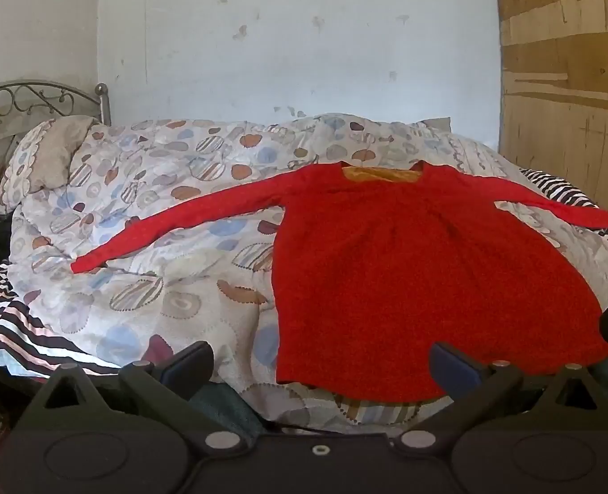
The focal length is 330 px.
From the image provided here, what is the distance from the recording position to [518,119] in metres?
1.30

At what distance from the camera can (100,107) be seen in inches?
65.59

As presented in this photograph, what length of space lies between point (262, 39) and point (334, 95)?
19.60 inches

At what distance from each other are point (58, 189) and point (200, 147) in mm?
446

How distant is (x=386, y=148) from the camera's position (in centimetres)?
81.6

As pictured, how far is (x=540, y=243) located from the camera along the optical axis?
34.8 centimetres

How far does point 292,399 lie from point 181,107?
1844mm

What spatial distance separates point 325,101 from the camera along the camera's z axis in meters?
1.62

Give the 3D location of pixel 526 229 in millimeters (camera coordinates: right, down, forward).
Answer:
(305, -28, 387)

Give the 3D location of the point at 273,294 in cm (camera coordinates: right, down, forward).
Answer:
(-3.2, 4.9, 34.7)

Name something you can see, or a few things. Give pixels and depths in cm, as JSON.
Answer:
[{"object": "rumpled patterned quilt", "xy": [113, 205], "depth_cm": 68.5}]

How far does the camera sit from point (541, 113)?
1089 millimetres

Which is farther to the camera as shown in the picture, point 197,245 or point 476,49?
point 476,49

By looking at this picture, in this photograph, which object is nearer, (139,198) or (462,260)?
(462,260)

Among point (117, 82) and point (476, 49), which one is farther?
point (117, 82)

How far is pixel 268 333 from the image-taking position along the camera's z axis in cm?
31.7

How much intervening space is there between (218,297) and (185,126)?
0.79 meters

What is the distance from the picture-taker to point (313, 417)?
270mm
